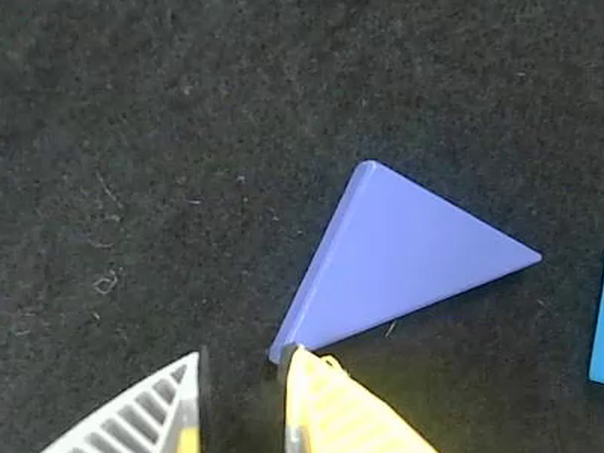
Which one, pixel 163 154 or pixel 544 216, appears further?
pixel 544 216

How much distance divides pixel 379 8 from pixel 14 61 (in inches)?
3.19

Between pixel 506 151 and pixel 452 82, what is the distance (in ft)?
0.069

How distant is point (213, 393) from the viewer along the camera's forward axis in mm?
146

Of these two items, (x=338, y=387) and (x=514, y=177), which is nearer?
(x=338, y=387)

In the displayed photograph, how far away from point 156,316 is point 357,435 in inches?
2.20

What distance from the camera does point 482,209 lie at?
167 millimetres

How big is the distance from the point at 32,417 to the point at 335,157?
86 mm

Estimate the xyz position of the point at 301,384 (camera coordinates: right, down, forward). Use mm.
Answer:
(0, 29, 123)

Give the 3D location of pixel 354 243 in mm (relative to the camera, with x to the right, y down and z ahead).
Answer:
(11, 4, 149)

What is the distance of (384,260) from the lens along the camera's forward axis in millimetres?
151

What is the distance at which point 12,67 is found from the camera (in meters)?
0.139

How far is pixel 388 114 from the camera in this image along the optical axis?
0.529ft

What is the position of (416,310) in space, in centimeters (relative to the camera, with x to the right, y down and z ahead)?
(2.6, 1.9, 16.1)

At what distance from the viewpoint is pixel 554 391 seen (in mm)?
170

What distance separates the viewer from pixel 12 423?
0.134 metres

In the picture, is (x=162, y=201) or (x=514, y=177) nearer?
(x=162, y=201)

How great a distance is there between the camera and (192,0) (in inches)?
5.91

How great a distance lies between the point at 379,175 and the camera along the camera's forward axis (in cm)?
15.1

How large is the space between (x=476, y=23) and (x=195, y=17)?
0.066 m

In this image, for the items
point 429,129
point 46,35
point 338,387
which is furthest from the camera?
point 429,129

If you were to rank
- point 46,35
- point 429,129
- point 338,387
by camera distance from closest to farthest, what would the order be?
point 338,387 < point 46,35 < point 429,129

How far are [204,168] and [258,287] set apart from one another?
29 mm
